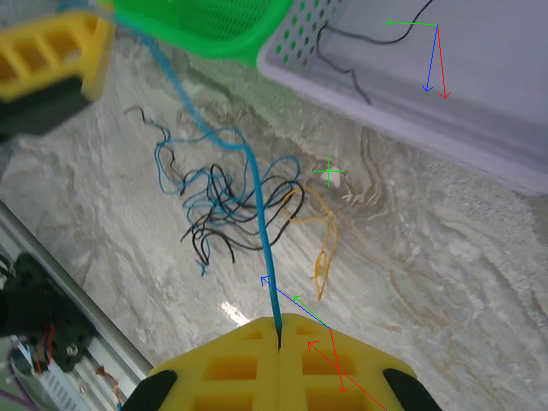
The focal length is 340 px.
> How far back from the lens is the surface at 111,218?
450 millimeters
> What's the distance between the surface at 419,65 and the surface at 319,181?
143 millimeters
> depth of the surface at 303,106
358 millimeters
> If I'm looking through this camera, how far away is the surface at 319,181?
339 millimeters
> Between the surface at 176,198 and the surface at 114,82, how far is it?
224 millimeters
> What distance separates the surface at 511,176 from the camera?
203 millimeters
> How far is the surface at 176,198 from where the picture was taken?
410 millimeters
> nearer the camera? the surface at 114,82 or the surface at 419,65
The surface at 419,65
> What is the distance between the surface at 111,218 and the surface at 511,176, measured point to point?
443 millimeters
